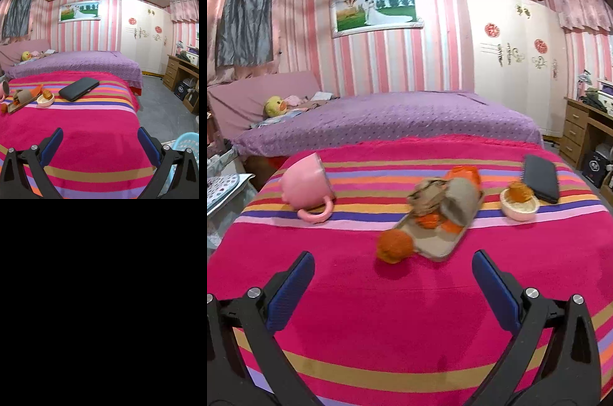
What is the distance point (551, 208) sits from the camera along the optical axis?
0.834 feet

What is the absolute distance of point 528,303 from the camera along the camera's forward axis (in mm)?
62

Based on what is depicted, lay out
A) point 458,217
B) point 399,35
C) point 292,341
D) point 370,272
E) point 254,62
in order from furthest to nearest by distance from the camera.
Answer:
1. point 399,35
2. point 254,62
3. point 458,217
4. point 370,272
5. point 292,341

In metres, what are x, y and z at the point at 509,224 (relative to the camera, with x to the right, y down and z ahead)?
(0.135, 0.029, 0.235)

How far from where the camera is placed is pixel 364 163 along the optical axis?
0.36 meters

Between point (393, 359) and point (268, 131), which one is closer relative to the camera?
point (393, 359)

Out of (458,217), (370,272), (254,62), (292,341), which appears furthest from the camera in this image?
(254,62)

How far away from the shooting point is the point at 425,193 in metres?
0.23

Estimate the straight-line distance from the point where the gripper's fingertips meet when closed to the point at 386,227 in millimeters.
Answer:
109

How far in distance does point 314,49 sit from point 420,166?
10.274 feet

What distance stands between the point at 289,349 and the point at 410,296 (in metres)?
0.12

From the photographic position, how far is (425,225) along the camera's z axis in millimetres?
228

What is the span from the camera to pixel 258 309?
0.05m

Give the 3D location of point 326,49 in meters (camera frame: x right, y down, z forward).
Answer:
(-1.189, -2.300, 2.001)

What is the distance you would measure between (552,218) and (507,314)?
9.72 inches

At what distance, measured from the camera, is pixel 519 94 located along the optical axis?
6.241 feet

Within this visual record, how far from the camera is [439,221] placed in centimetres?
23.7

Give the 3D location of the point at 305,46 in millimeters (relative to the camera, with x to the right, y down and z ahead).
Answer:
(-1527, -2415, 1896)

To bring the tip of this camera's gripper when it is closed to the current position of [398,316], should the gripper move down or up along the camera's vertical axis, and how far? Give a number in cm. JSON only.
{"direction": "down", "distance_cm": 6.6}

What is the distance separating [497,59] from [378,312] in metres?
2.61

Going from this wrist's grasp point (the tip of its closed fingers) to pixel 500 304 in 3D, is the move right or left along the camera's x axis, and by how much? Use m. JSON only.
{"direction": "right", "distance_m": 0.056}

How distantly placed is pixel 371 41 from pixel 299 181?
2.90m

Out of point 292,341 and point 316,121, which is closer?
point 292,341

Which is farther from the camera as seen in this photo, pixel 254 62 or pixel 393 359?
pixel 254 62

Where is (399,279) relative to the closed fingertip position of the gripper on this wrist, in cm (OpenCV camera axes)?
(0.3, 4.3, 4.9)

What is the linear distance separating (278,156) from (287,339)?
47.57 inches

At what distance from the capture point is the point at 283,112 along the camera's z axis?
1.40 metres
